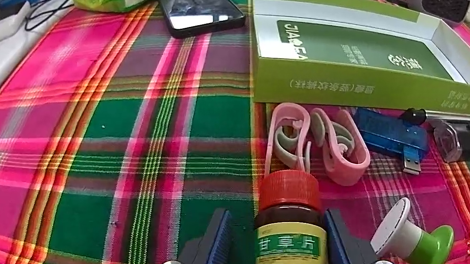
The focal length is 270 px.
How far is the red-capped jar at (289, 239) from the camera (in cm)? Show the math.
Actual size ≈ 2.7 cm
Endpoints: (255, 239), (326, 239)
Size in the image = 326 - 255 = 71 px
Depth = focal length · actual size / size in the image = 270 · 2.7 / 71 = 10.3 cm
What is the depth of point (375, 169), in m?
0.157
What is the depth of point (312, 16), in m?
0.272
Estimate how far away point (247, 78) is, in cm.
19.7
